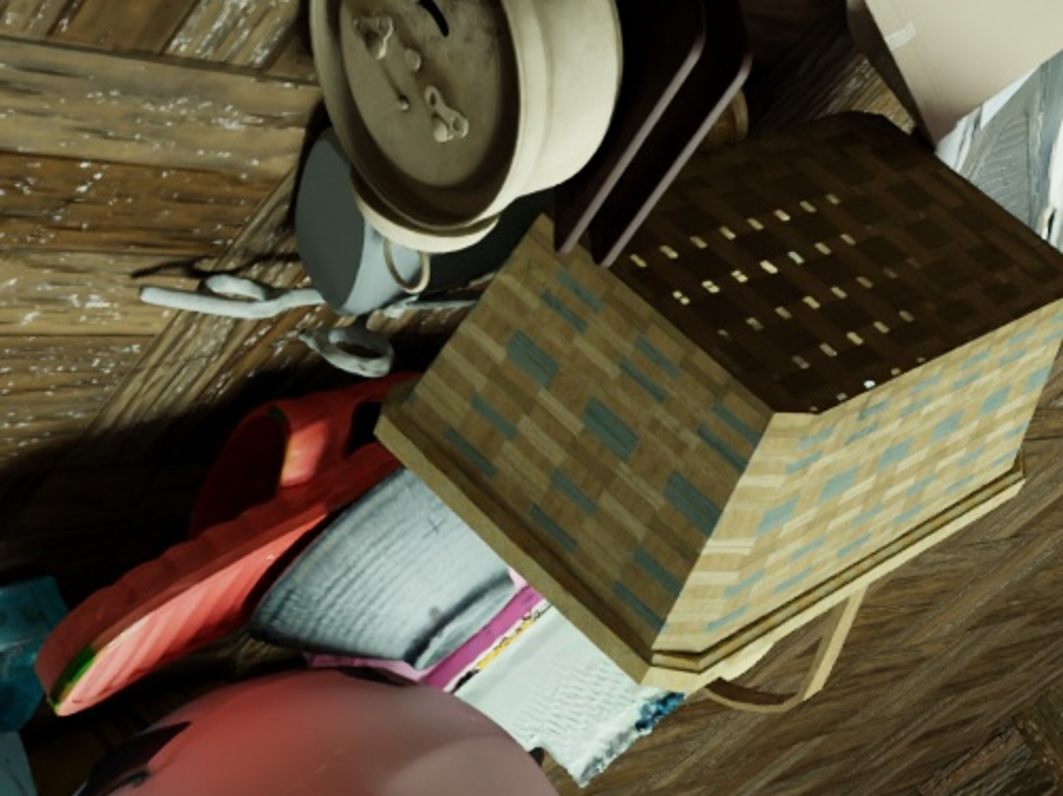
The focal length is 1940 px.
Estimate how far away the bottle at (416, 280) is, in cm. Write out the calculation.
Opposite edges: (299, 167), (741, 135)
True span parallel to the image plane ≈ 15.1 cm
Span in pixels = √((741 - 299)² + (167 - 135)²) = 443 px
Depth = focal length · true span / span in pixels = 1940 · 15.1 / 443 = 66.1 cm
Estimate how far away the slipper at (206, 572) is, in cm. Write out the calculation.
Opposite edges: (53, 713), (401, 372)
True span parallel to the image plane ≈ 19.3 cm
Span in pixels = √((401 - 53)² + (713 - 372)²) = 487 px
Depth = focal length · true span / span in pixels = 1940 · 19.3 / 487 = 76.9 cm
